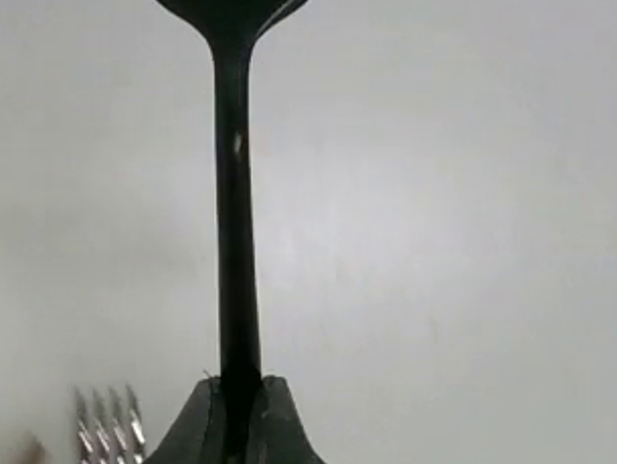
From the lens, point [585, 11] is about 15.1in away.
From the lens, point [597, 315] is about 14.2in away.
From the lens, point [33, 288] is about 12.3in away.
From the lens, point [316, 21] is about 14.0in away.
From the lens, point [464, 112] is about 14.3in away.
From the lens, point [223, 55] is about 5.2in away.
